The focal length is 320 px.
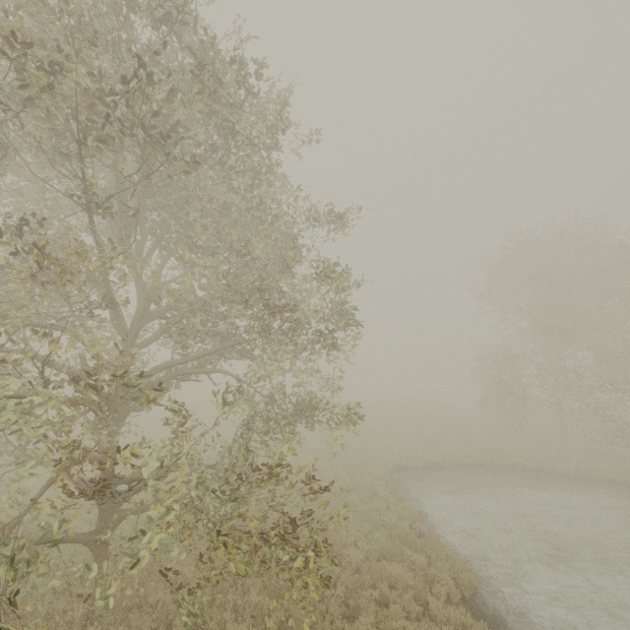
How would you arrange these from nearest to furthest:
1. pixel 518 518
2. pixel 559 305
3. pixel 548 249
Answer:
pixel 518 518
pixel 559 305
pixel 548 249

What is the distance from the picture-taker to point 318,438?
22.9 metres

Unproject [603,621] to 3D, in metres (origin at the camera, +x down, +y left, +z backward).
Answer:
(8.32, -7.84, -8.55)

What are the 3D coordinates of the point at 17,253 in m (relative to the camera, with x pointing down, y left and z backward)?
(-0.84, 4.05, -4.29)

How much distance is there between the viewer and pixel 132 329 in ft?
26.0

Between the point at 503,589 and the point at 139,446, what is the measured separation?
1136 cm

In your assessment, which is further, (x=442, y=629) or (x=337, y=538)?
(x=337, y=538)

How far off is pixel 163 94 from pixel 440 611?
12208 millimetres

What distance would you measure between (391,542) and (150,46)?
15045mm

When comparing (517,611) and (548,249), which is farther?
(548,249)

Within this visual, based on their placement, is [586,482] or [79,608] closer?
[79,608]

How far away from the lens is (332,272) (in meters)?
7.04

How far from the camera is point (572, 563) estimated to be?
10.9 metres

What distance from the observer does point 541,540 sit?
12.1m

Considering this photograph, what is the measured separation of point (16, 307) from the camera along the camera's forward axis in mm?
6020

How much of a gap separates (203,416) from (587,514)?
80.0 ft

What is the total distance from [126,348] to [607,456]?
95.3ft

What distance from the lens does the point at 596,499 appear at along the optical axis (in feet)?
51.9

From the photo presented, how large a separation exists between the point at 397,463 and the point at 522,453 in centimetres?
890

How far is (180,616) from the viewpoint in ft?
23.6

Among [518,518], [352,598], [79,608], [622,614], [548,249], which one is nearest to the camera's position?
[79,608]

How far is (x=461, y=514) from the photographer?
1368 cm

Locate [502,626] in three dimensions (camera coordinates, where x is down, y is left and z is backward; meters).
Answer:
(7.89, -4.75, -7.97)
